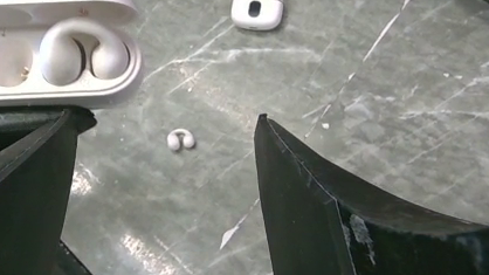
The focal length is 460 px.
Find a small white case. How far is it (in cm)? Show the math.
Location: (257, 6)
Opposite edges: (232, 9), (282, 9)
Size in the image = 282 - 232 = 50 px
Physical size ≈ 5.2 cm
Distance = focal length * physical size / size in the image = 460 * 5.2 / 50 = 47.8 cm
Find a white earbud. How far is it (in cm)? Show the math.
Location: (60, 55)
Opposite edges: (40, 55), (123, 44)
Size in the image = sqrt((123 - 40)^2 + (55 - 44)^2) = 84 px
Physical size ≈ 2.5 cm
Distance = focal length * physical size / size in the image = 460 * 2.5 / 84 = 13.7 cm
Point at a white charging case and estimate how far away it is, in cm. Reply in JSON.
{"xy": [2, 14], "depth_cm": 14.0}
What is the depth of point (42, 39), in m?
0.149
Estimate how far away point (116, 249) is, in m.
0.452
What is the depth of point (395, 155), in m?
0.417
